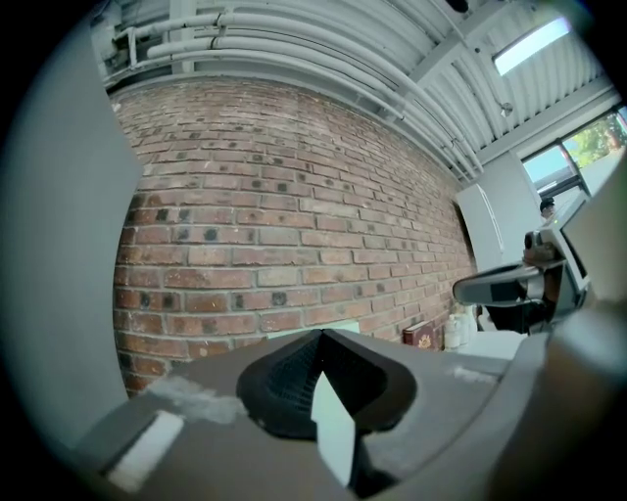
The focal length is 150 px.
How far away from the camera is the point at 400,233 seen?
2.075ft

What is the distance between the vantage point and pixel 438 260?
73.2 centimetres

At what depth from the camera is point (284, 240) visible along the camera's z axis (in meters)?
0.419

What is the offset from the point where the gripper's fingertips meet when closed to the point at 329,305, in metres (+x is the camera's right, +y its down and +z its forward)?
(0.029, 0.100, 0.313)

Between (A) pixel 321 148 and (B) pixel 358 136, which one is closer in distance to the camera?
(A) pixel 321 148

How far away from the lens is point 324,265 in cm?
45.0

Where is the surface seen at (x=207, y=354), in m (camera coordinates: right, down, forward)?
(-0.269, 0.247, 0.269)

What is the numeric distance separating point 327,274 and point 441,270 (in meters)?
0.759

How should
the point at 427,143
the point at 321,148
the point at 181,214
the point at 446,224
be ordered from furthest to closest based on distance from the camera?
the point at 427,143
the point at 446,224
the point at 321,148
the point at 181,214

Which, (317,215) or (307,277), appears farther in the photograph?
(317,215)

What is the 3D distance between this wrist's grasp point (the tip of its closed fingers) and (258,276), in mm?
305

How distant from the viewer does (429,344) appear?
0.480m

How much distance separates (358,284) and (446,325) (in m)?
0.565

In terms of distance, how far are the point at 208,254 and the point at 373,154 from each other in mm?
940

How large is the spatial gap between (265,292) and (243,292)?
57mm

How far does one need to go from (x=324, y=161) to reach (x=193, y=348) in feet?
2.515

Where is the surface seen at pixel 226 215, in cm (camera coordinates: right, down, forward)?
(-25.4, -10.8, 37.0)

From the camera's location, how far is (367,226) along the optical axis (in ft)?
1.831

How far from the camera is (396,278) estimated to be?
553 millimetres

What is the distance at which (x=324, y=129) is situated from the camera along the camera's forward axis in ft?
2.074

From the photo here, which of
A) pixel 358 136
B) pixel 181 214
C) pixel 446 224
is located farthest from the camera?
pixel 446 224

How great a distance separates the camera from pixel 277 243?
1.343ft

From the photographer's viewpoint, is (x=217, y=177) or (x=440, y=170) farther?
(x=440, y=170)

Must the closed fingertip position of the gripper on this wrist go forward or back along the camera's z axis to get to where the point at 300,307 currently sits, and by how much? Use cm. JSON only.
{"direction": "forward", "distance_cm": 28.0}

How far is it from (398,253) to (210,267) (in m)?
0.677

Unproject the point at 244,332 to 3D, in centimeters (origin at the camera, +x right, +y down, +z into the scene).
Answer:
(-18.1, 19.5, 32.1)

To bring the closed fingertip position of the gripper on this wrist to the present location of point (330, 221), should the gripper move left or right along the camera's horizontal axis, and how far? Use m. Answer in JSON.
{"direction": "right", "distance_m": 0.038}
